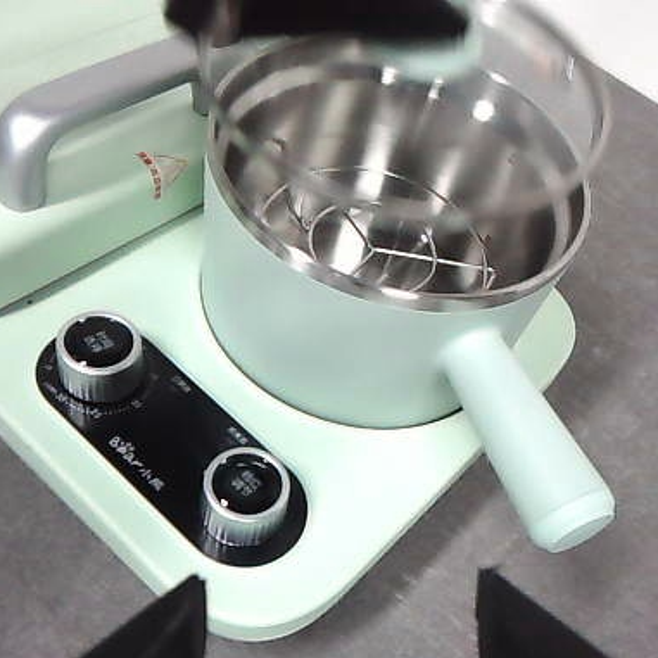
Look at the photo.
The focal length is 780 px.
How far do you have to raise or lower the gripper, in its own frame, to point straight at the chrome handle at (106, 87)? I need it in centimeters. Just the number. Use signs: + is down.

-8.0

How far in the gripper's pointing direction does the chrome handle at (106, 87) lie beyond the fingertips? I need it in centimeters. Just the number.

23.8

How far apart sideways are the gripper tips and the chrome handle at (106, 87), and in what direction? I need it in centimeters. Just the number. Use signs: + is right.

-9.5

